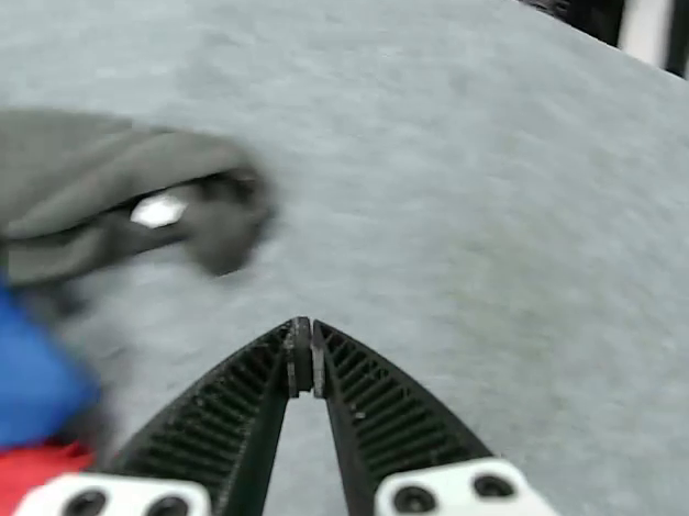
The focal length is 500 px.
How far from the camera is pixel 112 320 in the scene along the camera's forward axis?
0.26 metres

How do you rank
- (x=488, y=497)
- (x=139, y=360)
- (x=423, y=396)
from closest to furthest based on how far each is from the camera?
(x=488, y=497) → (x=423, y=396) → (x=139, y=360)

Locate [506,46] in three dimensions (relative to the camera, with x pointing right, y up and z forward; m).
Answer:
(0.101, 0.133, 0.316)

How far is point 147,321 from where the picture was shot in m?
0.27

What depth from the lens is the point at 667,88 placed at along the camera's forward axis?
0.33 m

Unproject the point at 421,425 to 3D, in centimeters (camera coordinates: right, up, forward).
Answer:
(1.4, -3.0, 9.1)

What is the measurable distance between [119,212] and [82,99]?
0.244 ft

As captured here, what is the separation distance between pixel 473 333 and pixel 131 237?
20.1cm

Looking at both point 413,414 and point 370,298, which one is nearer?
point 413,414

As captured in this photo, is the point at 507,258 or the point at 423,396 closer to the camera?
the point at 423,396

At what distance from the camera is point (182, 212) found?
27.0cm

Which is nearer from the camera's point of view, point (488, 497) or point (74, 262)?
point (488, 497)

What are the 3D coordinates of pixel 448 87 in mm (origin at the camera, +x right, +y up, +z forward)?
(64, 104, 306)

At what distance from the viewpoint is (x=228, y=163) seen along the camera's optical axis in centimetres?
27.8

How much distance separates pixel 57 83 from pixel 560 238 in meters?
0.31

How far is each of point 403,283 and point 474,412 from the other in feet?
0.27

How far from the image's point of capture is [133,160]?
271mm

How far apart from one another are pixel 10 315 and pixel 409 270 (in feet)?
0.70

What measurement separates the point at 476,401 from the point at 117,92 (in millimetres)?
276

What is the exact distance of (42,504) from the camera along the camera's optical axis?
0.07 m

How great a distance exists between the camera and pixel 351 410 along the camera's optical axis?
0.10 metres

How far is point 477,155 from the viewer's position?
304 mm

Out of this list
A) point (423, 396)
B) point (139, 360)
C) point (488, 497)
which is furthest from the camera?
point (139, 360)
